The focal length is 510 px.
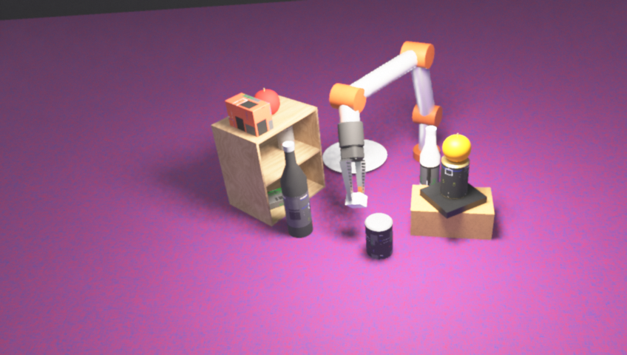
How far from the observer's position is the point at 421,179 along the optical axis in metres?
1.582

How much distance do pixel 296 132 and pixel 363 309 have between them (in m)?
0.653

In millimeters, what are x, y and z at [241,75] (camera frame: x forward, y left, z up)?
(2608, 371, 524)

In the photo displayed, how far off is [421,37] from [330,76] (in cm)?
67.9

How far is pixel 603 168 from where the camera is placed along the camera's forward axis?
5.375 ft

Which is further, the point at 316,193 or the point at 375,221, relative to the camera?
the point at 316,193

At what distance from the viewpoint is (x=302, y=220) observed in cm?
146.6

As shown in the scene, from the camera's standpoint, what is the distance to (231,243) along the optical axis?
1.510 metres

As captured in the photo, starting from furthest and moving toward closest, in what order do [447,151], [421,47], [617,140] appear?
1. [617,140]
2. [421,47]
3. [447,151]

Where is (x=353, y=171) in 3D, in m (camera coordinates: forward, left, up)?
(1.736, -0.138, 0.019)

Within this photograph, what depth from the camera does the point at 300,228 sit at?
1.479m

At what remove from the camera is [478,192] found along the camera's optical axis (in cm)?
140.8

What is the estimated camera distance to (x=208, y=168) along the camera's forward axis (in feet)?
6.157

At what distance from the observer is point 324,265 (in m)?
1.395

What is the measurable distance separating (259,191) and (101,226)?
1.832 feet

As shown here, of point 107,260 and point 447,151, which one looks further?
point 107,260

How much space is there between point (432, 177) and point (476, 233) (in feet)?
0.765
